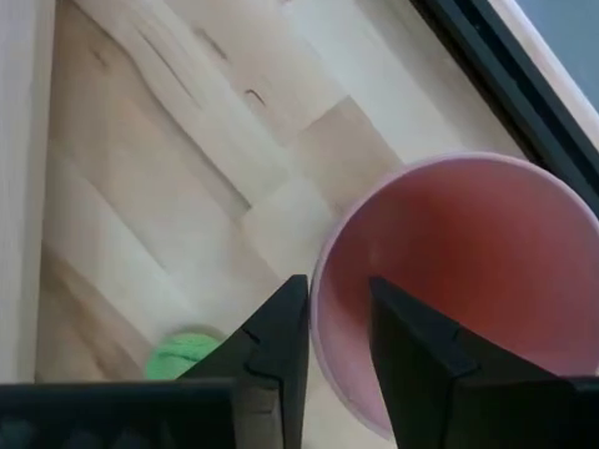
Prompt: am i right that the salmon-pink cup @ (473,287) is further from camera than the spot at pixel (426,67)
Response: No.

Prompt: How much more remote from the camera is the spot at pixel (298,106) than the spot at pixel (471,187), in centimeters? Digits only.
Response: 7.9

Prompt: i need the depth for the spot at pixel (588,198)
I need it in centimeters. Digits only.
Response: 20.3

Prompt: Give an estimate of the distance between the salmon-pink cup @ (473,287) and the spot at pixel (563,201). I need it in centimeters. Digits only.
Response: 5.4

